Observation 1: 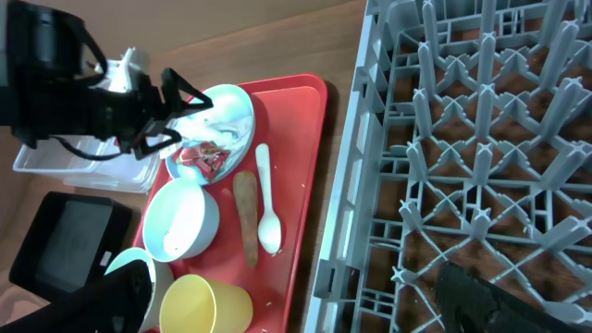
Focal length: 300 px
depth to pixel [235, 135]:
48 centimeters
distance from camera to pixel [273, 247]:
37 centimeters
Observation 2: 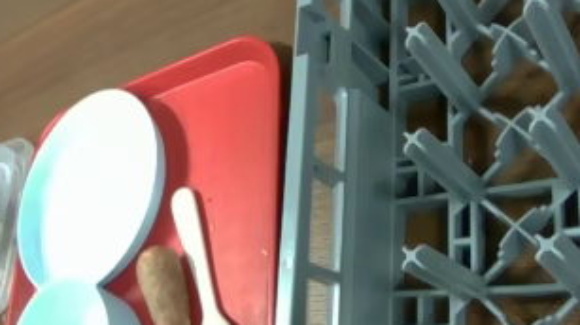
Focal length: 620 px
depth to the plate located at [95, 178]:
54 centimeters
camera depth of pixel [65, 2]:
69 centimeters
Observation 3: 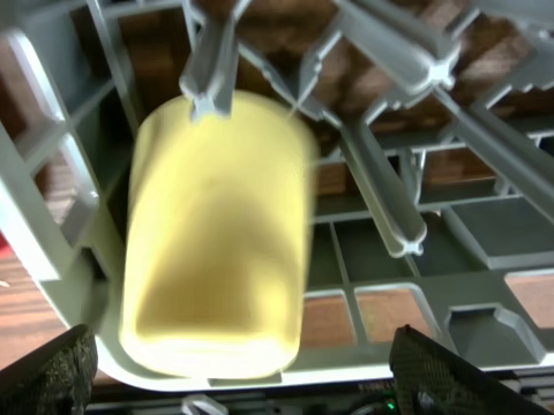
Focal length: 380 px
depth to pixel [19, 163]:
9 centimeters
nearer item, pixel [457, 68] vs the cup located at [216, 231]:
The cup located at [216, 231]
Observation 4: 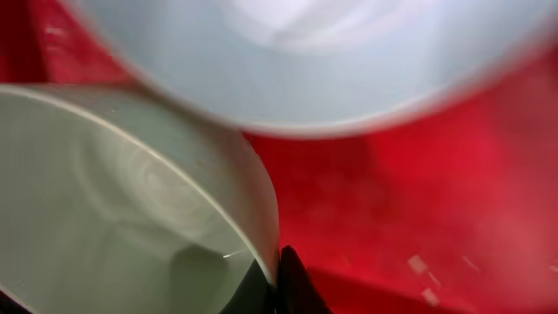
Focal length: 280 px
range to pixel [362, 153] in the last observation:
12 centimeters
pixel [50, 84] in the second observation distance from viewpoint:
66 centimeters
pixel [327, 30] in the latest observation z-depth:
10 centimeters
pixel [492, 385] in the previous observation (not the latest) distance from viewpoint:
7 centimeters
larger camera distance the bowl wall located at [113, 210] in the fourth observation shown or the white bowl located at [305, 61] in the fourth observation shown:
The bowl wall
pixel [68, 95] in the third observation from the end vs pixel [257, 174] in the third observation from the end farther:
Pixel [68, 95] in the third observation from the end
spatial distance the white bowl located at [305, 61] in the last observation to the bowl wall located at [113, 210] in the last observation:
11 centimeters
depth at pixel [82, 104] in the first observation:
32 centimeters
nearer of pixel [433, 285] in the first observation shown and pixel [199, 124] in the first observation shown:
Pixel [433, 285] in the first observation shown
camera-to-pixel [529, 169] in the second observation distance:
32 centimeters
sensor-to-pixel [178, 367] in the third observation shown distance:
11 centimeters
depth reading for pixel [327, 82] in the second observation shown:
33 centimeters
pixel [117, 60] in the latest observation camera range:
13 centimeters
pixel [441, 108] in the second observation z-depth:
36 centimeters
